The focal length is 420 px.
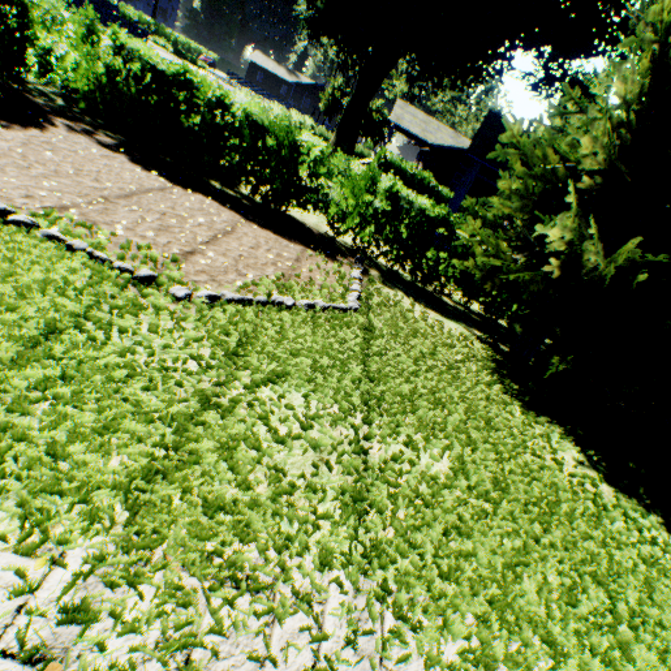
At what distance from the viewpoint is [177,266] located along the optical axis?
5.21 m

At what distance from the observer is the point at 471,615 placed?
271cm

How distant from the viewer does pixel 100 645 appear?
5.82ft

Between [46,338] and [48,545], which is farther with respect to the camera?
[46,338]

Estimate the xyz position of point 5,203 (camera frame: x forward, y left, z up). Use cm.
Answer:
(483, 359, 142)

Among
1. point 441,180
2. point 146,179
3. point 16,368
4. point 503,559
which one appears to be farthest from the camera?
point 441,180

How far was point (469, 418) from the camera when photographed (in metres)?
5.20

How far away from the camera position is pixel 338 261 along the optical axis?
8922 mm

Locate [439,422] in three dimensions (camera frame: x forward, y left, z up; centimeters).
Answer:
(475, -122, -103)

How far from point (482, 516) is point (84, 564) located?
122 inches

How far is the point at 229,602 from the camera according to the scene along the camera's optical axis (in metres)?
2.14

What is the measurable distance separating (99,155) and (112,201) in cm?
219

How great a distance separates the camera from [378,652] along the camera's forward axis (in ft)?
7.34

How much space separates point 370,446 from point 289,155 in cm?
719

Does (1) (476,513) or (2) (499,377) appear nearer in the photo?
(1) (476,513)

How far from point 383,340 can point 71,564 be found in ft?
15.3

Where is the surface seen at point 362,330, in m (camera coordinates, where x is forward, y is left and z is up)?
(6.06, -0.41, 0.06)

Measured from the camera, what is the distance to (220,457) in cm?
294

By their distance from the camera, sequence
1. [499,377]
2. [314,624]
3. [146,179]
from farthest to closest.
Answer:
[146,179] > [499,377] > [314,624]

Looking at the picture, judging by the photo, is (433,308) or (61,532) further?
(433,308)

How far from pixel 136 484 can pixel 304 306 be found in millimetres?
3686

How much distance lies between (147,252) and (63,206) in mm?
1247

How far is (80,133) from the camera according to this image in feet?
27.5
